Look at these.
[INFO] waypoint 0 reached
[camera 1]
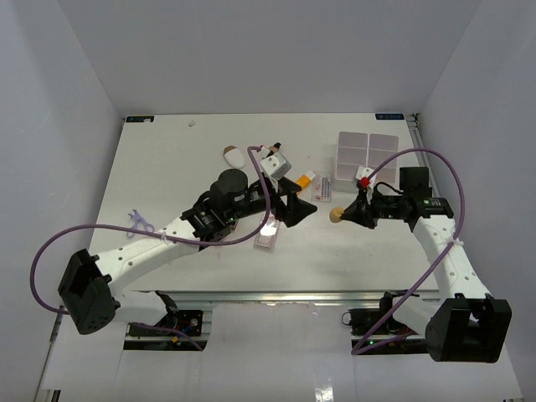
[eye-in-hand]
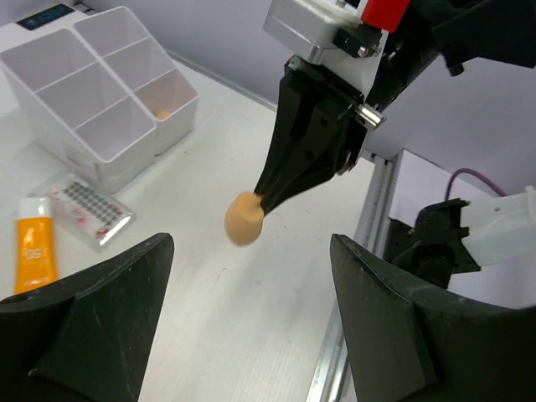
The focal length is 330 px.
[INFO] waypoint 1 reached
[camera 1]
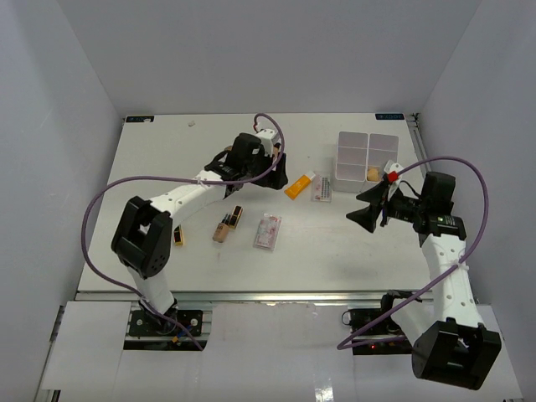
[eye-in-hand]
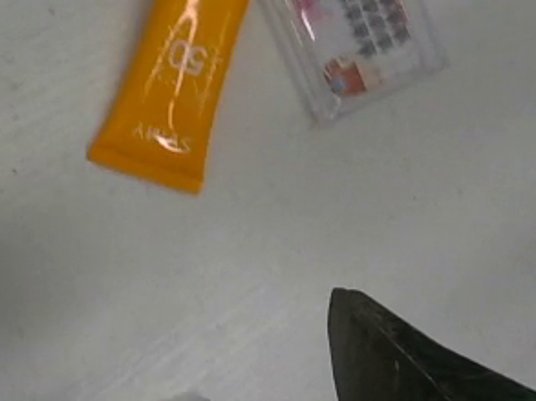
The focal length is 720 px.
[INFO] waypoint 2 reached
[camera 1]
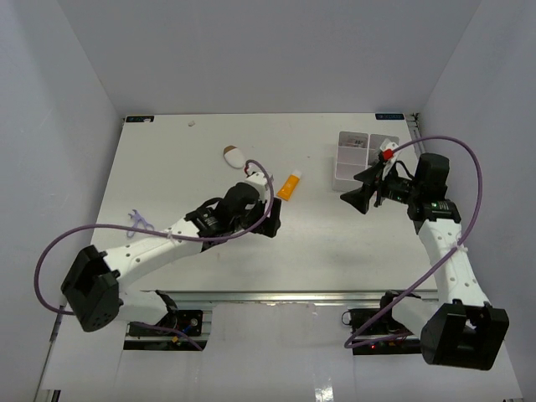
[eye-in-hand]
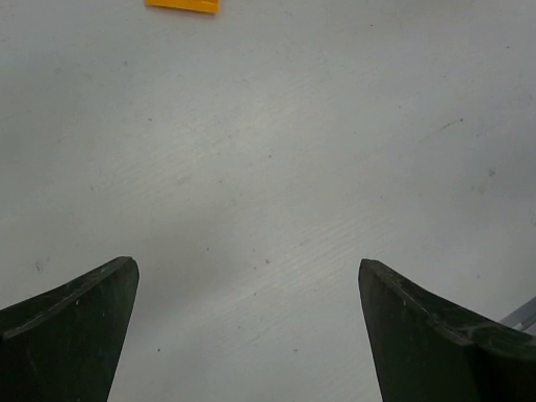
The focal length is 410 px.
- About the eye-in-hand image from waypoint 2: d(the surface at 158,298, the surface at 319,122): 6.4 inches.
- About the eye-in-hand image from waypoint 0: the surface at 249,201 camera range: 10.9 inches.
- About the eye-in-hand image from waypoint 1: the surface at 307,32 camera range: 12.0 inches.
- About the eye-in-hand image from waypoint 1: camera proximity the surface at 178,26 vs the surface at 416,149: The surface at 178,26.
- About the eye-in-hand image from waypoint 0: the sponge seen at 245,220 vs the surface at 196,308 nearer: The sponge seen at 245,220.
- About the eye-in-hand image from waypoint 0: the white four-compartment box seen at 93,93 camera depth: 17.3 inches.
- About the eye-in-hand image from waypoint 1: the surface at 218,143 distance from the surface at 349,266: 3.0 inches.
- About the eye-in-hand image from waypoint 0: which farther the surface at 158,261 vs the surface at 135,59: The surface at 135,59.
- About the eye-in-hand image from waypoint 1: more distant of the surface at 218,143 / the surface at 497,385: The surface at 218,143.
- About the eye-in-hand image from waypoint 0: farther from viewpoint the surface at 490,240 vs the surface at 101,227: The surface at 101,227.
